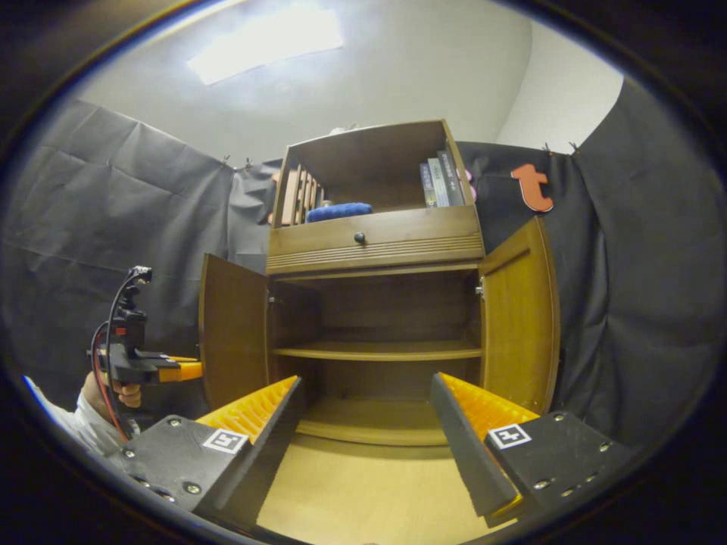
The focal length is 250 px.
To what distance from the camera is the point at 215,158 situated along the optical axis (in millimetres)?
1045

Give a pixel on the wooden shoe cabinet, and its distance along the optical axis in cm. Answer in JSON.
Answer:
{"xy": [374, 242], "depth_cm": 61.3}

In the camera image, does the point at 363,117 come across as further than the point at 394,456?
Yes

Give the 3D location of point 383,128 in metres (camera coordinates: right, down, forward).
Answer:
(0.078, -0.646, 0.800)

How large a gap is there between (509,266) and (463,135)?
3014 millimetres

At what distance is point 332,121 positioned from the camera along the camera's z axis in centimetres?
217.8

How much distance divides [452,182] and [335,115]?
2.200 metres

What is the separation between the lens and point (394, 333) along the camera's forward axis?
930mm

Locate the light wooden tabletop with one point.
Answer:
[363, 491]

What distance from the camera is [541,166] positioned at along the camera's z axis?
3.121ft

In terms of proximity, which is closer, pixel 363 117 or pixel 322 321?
pixel 322 321

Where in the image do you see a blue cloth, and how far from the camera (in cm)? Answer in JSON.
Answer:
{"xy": [337, 213], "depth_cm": 69.0}

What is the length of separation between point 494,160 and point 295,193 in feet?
3.338

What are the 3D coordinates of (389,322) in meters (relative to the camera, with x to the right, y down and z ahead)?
(0.105, 0.228, 0.944)

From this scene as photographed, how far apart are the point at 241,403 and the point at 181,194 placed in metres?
1.134

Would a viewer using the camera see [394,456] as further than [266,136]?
No

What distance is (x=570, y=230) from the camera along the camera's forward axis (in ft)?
2.760

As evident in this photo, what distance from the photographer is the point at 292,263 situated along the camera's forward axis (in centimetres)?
65.3

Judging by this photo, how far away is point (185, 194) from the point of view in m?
0.832

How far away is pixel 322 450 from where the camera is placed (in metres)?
0.553
